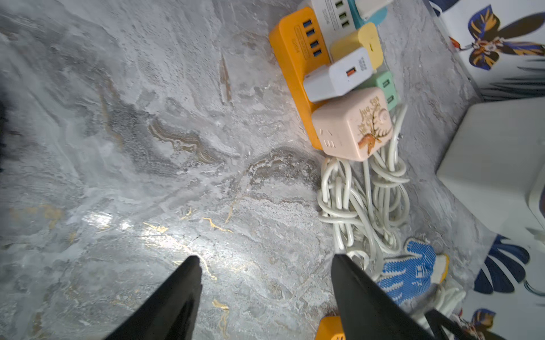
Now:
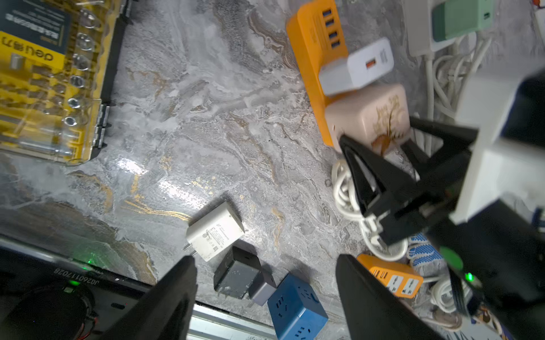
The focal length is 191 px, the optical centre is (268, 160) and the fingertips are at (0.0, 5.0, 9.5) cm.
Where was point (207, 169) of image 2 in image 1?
[128, 284]
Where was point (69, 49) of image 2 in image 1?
out of view
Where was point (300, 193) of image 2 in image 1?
[243, 278]
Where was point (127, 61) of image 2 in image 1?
[7, 202]
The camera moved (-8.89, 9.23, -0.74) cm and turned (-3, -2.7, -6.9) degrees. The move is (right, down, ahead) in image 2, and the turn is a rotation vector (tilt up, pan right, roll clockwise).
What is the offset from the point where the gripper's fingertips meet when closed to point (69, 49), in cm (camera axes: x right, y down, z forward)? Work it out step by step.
In image 1: out of view, so can't triangulate
Depth ≈ 15.1 cm
Right of the camera ≈ -15.8 cm
Down from the camera ≈ -8.3 cm
From the fingertips = (right, down, depth) − fingertips = (-15.8, -8.3, 15.1) − (0.0, 5.0, 9.5) = (-15.8, -13.3, 5.6) cm
Between the fingers? no
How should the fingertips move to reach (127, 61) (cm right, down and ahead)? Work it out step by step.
In image 1: (7, 202)
Lens distortion: small, but non-square pixels can throw off triangulation
Depth ≈ 19.3 cm
Right of the camera ≈ -14.3 cm
Down from the camera ≈ -9.4 cm
From the fingertips = (right, down, depth) − fingertips = (-14.3, -9.4, 19.3) − (0.0, 5.0, 9.5) = (-14.3, -14.4, 9.8) cm
Between the fingers? no
